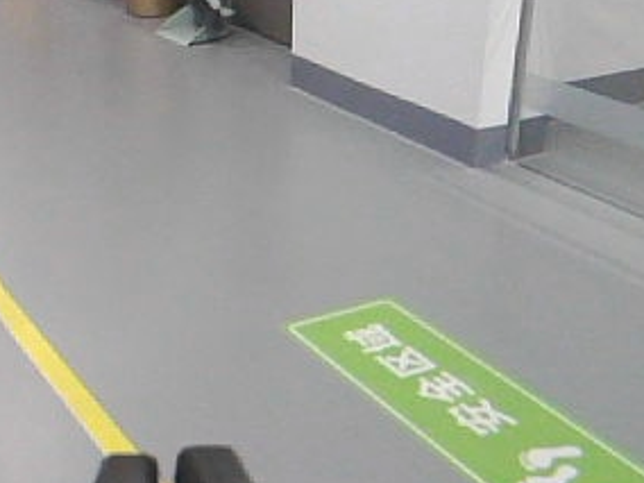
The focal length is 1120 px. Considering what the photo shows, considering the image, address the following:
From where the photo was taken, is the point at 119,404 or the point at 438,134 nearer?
the point at 119,404

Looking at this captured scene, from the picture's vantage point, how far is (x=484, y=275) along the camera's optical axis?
2.507m

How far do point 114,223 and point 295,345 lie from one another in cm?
72.7

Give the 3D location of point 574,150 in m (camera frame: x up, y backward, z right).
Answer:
(0.234, -3.015, 0.644)

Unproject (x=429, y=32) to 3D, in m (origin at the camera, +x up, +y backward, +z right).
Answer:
(0.579, -3.188, 0.295)

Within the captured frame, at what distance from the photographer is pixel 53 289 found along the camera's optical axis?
7.665ft

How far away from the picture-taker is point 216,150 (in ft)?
10.452

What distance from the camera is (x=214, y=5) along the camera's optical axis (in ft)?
14.300

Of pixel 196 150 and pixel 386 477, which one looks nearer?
pixel 386 477

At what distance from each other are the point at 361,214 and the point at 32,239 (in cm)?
80.7

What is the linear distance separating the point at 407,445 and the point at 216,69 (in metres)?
2.368

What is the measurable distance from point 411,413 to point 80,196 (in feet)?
4.009

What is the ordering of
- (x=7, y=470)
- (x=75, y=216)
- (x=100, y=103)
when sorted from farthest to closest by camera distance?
(x=100, y=103)
(x=75, y=216)
(x=7, y=470)

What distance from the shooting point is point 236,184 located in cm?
294.3

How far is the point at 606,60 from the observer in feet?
9.390

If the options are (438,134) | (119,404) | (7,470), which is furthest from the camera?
(438,134)

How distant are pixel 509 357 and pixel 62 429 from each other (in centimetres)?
85.2

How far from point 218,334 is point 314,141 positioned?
1.201 meters

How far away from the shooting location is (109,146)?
319.1 cm

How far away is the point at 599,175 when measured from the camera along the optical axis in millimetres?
2954

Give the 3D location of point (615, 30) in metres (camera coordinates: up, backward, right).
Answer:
(0.506, -2.823, 0.695)

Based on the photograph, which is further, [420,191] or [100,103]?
[100,103]

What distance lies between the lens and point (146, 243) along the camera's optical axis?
8.444ft
